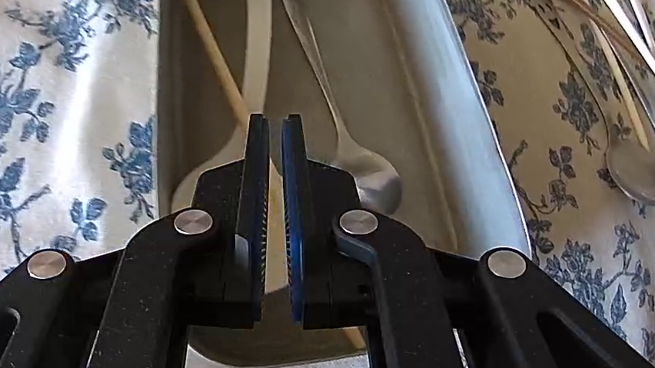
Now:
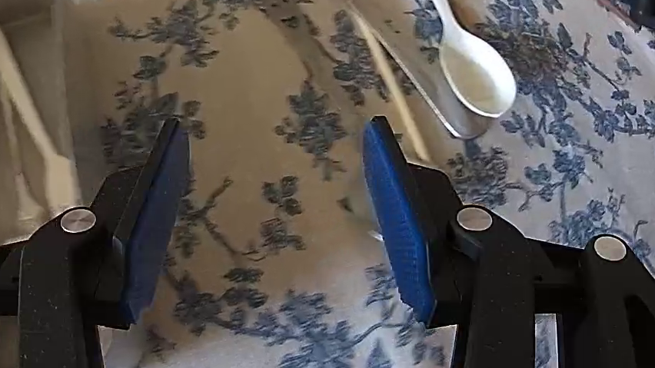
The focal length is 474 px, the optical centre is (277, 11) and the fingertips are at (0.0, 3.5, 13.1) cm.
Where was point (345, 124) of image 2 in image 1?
[598, 112]
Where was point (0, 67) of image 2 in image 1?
[285, 1]
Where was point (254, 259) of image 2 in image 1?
[545, 212]
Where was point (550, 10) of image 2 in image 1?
out of view
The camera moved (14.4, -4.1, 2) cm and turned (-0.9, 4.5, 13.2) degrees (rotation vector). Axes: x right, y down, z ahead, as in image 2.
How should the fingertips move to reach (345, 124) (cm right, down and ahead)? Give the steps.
Same point in image 1: (598, 112)
Lens distortion: too large to triangulate
Depth ~ 22.1 cm
Right of the camera ~ 3.3 cm
Down from the camera ~ 5.4 cm
From the fingertips = (right, down, depth) - fingertips = (3.3, 5.4, 22.1) - (0.0, 3.5, 13.1) = (3.3, 1.9, 9.0) cm
Between the fingers? no
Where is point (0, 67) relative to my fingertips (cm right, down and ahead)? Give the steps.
Same point in image 1: (285, 1)
Lens distortion: too large to triangulate
Depth ~ 22.9 cm
Right of the camera ~ -15.4 cm
Down from the camera ~ 3.1 cm
From the fingertips = (right, down, depth) - fingertips = (-15.4, 3.1, 22.9) - (0.0, 3.5, 13.1) = (-15.4, -0.4, 9.8) cm
Between the fingers? no
